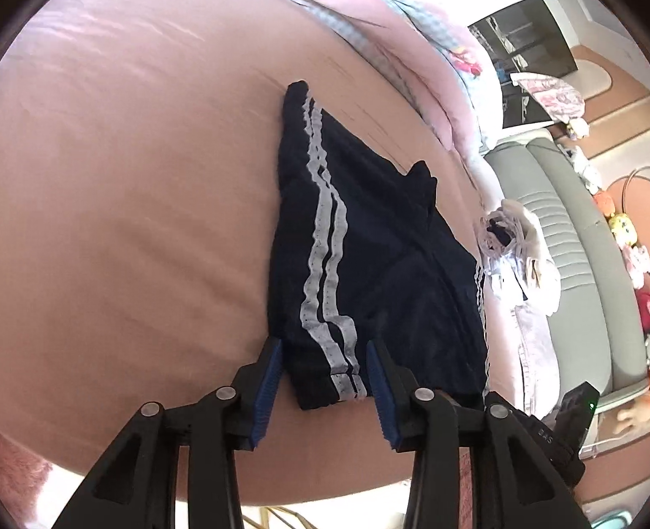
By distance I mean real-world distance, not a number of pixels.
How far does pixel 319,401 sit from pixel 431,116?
~0.738 m
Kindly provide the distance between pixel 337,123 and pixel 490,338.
~0.394 m
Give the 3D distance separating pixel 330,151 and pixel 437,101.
~0.596 m
